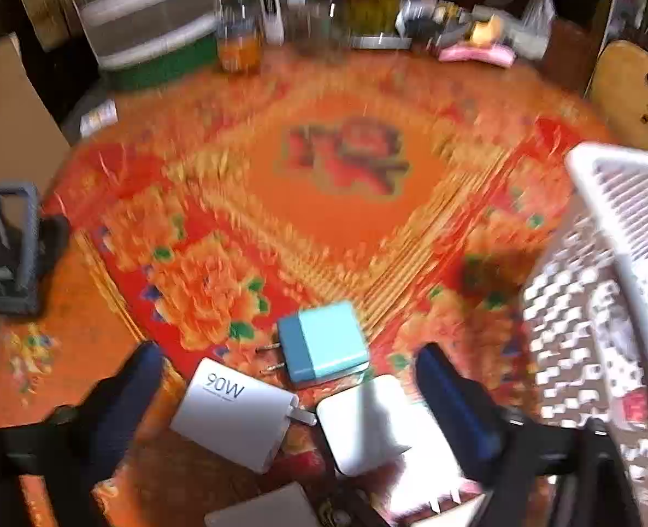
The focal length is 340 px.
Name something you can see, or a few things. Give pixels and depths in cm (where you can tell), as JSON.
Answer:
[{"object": "teal charger", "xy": [323, 341], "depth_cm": 19.0}, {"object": "worktop", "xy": [353, 213], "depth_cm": 28.0}, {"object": "grey phone stand", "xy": [1, 251]}, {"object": "plain white charger", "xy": [361, 423], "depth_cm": 16.2}, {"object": "white perforated basket", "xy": [637, 322]}]

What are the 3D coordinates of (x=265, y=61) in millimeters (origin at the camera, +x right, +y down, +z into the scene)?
(-85, -313, 447)

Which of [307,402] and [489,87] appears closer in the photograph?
[307,402]

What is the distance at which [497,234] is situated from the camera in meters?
0.26

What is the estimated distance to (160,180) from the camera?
31.1cm

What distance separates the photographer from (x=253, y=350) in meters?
0.22

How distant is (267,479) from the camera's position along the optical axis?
17.4 centimetres

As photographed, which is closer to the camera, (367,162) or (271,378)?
(271,378)

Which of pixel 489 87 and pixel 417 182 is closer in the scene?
pixel 417 182

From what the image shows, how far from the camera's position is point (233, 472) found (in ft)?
0.58

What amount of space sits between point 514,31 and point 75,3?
0.81 metres

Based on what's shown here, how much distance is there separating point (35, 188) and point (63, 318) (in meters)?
0.12

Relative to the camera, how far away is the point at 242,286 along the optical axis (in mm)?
246

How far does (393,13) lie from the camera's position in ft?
1.37

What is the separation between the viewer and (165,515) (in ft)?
0.51

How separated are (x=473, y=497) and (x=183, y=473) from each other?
18.7 centimetres

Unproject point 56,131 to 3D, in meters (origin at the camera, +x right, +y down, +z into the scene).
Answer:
(-0.358, -0.178, 0.319)

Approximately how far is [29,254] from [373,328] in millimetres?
291
